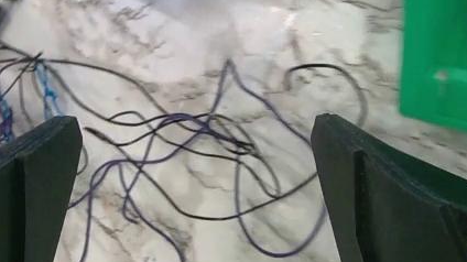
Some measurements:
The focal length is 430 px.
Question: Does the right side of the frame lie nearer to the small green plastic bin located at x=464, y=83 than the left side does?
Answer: Yes.

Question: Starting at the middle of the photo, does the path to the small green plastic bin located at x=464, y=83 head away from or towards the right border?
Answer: Towards.

